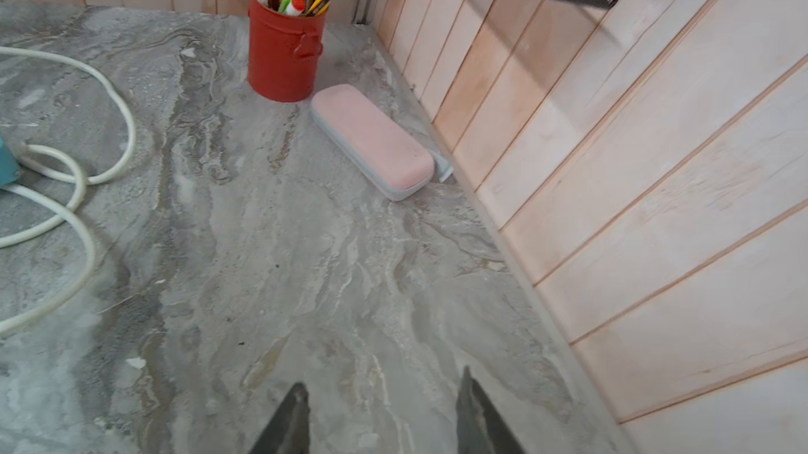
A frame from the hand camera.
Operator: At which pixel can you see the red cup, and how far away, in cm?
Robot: <281, 50>, 45.5 centimeters
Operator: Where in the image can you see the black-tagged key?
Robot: I don't see the black-tagged key anywhere in the frame.
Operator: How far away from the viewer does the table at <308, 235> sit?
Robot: About 39.3 centimeters
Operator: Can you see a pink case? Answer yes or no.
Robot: Yes
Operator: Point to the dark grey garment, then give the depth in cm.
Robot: I don't see any dark grey garment in this image.
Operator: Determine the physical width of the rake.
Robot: There isn't a rake in this view.
